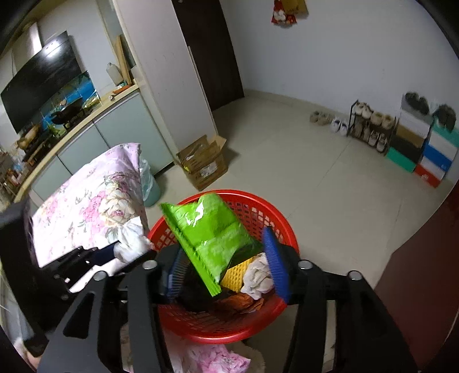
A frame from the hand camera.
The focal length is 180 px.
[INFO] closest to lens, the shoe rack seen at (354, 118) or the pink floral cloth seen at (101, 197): pink floral cloth
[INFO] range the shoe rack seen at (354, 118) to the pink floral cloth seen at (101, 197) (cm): 165
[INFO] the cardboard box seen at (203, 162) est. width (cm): 29
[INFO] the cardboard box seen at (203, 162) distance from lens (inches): 44
